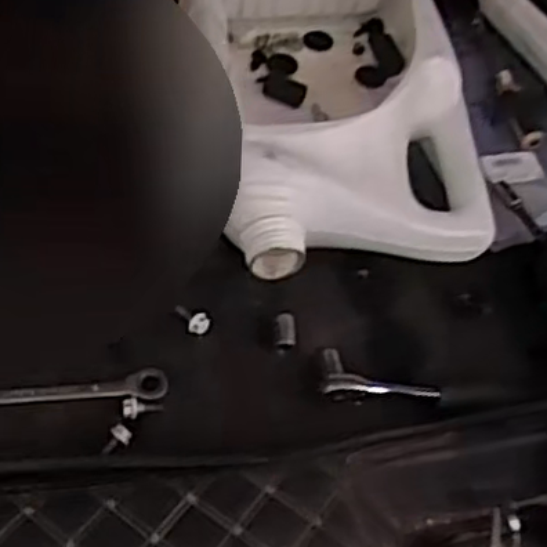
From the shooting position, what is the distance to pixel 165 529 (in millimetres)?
519

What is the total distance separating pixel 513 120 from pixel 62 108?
39.3 cm

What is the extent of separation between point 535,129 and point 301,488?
16.25 inches

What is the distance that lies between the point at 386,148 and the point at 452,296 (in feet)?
0.406

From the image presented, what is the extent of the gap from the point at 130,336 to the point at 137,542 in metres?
0.169

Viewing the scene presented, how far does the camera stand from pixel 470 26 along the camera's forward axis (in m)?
0.862

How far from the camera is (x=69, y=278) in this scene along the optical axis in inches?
25.29

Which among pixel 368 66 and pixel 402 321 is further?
pixel 368 66

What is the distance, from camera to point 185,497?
535mm

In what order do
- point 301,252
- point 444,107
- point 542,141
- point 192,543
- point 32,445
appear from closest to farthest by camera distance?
1. point 192,543
2. point 32,445
3. point 301,252
4. point 444,107
5. point 542,141

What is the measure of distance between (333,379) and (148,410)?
0.430ft

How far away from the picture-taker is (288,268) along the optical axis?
643 mm

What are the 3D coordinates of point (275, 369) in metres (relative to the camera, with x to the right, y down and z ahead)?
(0.001, 0.070, 0.640)

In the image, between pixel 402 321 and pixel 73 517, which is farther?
pixel 402 321

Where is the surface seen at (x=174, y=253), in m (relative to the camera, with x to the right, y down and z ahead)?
(-0.073, -0.015, 0.650)

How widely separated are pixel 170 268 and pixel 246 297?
6.0cm

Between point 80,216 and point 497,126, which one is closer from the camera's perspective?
point 80,216

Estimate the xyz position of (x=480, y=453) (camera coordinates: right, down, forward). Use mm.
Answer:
(132, 115, 569)

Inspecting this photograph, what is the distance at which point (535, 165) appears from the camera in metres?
0.776

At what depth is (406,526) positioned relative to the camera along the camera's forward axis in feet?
1.911

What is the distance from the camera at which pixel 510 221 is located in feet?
2.356

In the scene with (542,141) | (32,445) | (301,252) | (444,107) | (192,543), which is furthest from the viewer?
(542,141)

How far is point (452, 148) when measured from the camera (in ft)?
2.319
